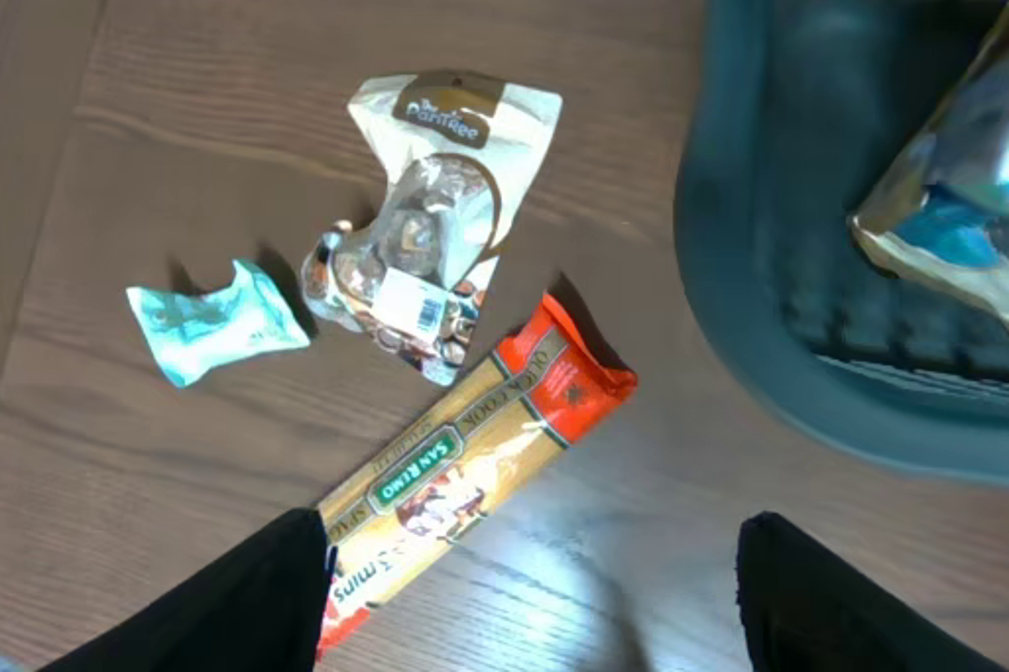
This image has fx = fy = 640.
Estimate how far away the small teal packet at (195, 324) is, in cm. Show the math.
Physical size ~ 10.9 cm
Edges: (147, 340), (281, 296)
Size in pixels = sqrt((281 - 147)**2 + (340 - 296)**2) = 141 px
Distance from the camera = focal length * physical size / size in pixels = 640 * 10.9 / 141 = 49.5 cm
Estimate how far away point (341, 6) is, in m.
0.520
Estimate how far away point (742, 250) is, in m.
0.174
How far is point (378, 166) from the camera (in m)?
0.501
